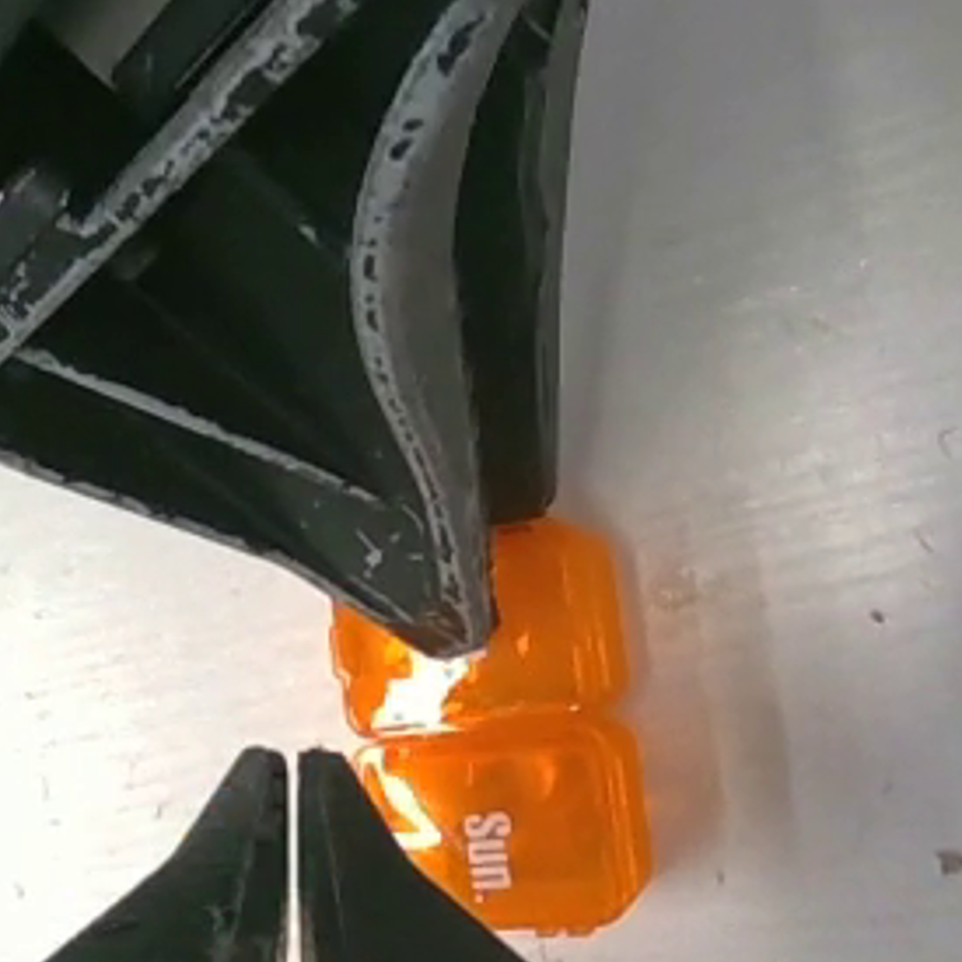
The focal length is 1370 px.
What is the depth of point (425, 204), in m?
0.118
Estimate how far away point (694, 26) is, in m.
0.199
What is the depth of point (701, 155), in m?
0.200
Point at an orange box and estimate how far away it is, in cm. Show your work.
Location: (522, 816)
Opposite edges: (493, 727), (522, 928)
Apparent size = √((522 − 493)² + (928 − 727)²) = 203 px
Physical size ≈ 2.9 cm
Distance from the camera = focal length × physical size ÷ apparent size = 1370 × 2.9 ÷ 203 = 19.6 cm
